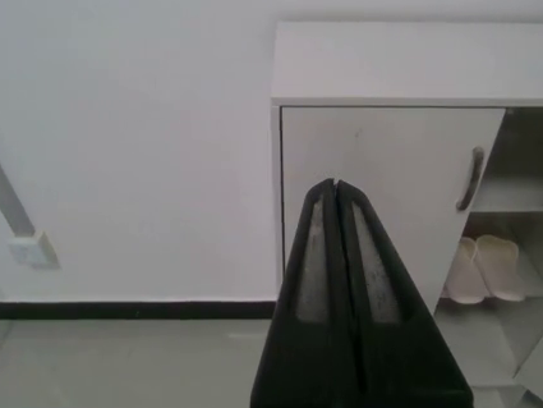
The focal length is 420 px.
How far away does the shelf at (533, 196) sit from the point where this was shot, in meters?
0.713 meters.
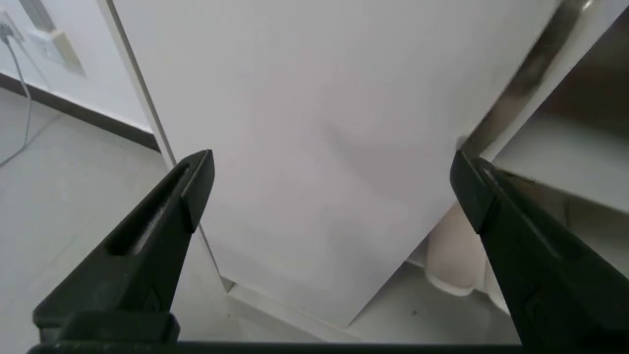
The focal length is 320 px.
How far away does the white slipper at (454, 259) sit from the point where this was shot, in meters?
0.487 meters.
